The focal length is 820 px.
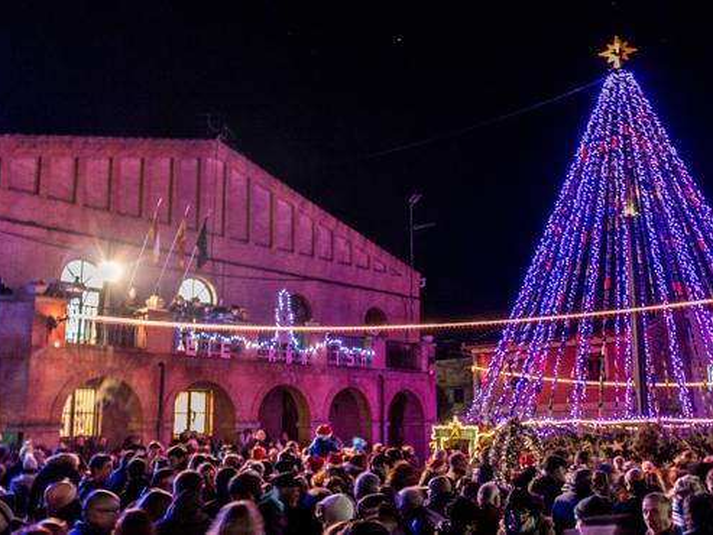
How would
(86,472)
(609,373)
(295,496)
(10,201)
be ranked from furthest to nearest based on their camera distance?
(609,373) > (10,201) > (86,472) > (295,496)

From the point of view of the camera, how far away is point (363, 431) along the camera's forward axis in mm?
27861

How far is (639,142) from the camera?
20.7 m

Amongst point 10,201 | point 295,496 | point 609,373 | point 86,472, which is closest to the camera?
point 295,496

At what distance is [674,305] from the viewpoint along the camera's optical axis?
16.1 meters

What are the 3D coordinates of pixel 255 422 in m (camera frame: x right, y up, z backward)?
(-2.89, -4.46, -23.61)

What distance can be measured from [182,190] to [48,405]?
912 centimetres

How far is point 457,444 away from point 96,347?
874 centimetres

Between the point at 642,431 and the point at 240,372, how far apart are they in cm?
1259

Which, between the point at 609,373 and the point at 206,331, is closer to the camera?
the point at 206,331

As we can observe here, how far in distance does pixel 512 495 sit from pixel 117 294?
62.4ft

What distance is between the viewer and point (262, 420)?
27.1 meters

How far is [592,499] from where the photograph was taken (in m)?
6.16

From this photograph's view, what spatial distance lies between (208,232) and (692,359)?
2128 cm

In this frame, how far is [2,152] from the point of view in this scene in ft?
68.1

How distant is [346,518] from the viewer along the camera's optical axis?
5912 millimetres

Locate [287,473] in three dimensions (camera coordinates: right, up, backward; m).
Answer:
(-0.57, -1.71, -6.82)

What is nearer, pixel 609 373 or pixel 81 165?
pixel 81 165

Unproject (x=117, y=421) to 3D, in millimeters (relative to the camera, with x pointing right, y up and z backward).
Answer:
(-6338, -4098, -22075)

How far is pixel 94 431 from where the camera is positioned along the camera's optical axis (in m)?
21.8

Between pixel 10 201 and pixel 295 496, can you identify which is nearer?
pixel 295 496

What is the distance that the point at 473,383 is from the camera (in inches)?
1598

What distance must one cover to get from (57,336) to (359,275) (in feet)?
46.8
